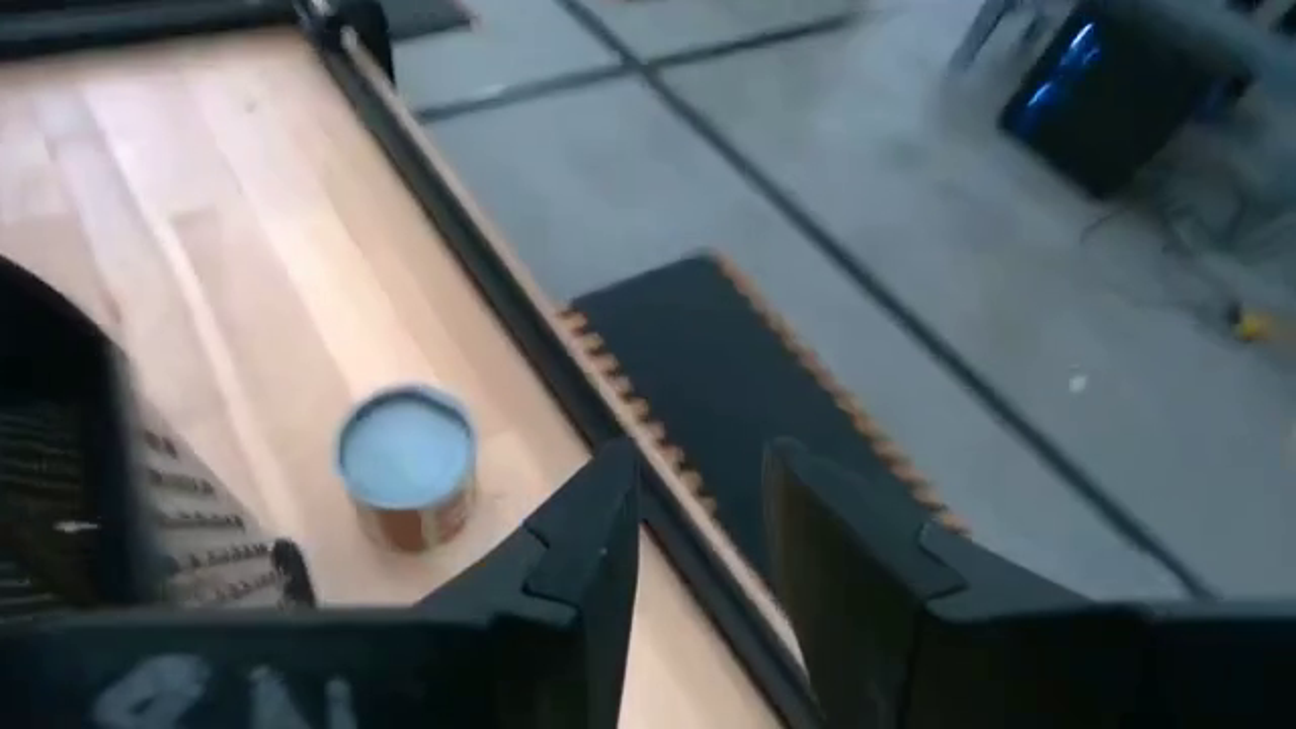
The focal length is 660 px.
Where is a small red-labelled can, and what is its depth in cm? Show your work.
Location: (408, 466)
Endpoints: (382, 391), (442, 541)
Size in the image = sqrt((442 - 382)^2 + (541 - 391)^2) = 162 px
True size ≈ 7.9 cm
Depth = focal length * true size / size in the image = 660 * 7.9 / 162 = 32.2 cm
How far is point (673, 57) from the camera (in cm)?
234.9
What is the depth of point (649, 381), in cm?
144.0
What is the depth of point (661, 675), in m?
0.33
